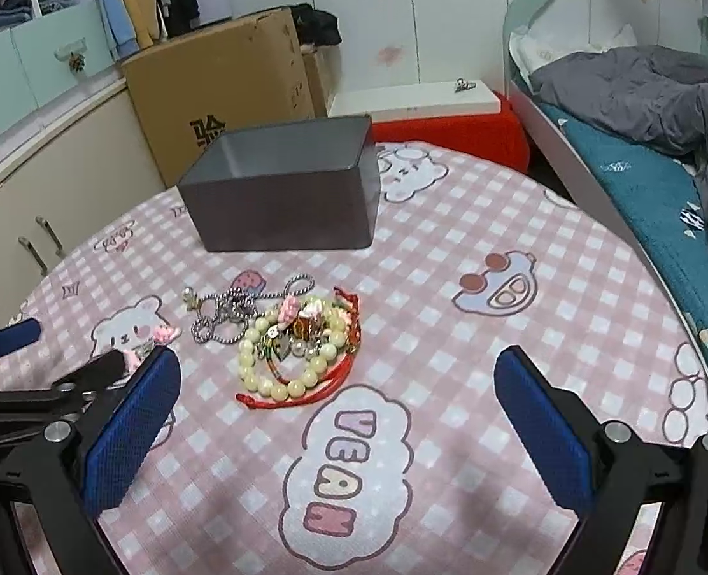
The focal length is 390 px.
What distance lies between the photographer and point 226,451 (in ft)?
0.62

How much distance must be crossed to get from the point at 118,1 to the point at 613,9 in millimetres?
1912

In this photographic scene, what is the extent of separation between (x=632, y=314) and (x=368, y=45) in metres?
1.54

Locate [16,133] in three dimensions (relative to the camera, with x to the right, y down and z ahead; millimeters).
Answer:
(-805, -338, 624)

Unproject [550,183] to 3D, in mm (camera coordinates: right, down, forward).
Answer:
(831, -415, 1466)

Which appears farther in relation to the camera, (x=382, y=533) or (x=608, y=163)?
(x=608, y=163)

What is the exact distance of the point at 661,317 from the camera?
0.651ft

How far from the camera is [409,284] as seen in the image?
258 millimetres

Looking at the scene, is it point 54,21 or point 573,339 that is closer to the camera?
point 573,339

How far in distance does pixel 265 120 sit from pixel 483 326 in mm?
906

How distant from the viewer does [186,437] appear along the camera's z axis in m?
0.20

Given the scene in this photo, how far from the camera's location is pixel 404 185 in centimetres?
34.0

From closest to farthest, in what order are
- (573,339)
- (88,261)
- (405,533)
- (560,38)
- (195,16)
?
(405,533) → (573,339) → (88,261) → (195,16) → (560,38)

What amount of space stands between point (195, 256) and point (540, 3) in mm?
1643

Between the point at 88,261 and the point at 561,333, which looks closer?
the point at 561,333

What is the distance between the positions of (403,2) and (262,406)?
1.58m

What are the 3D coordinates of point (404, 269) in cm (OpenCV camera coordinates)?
(3.5, -1.2, 26.9)

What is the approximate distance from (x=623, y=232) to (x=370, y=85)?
3.960 feet

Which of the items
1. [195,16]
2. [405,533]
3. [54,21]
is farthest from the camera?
[195,16]

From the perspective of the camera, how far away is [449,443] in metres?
0.18

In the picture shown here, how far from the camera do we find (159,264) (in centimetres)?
31.7

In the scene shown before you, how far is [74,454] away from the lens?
6.0cm

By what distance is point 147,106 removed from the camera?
35.56 inches
